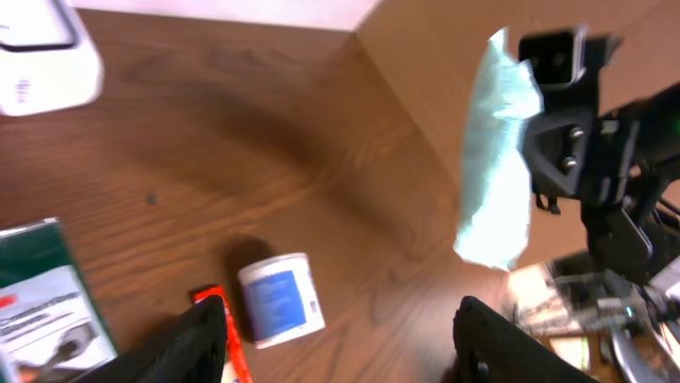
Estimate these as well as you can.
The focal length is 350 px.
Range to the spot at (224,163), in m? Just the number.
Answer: 0.468
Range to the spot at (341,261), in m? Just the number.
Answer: 0.531
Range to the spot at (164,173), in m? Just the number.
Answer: 0.403
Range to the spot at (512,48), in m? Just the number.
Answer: 0.791
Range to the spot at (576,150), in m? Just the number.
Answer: 0.245
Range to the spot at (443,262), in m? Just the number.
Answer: 0.729
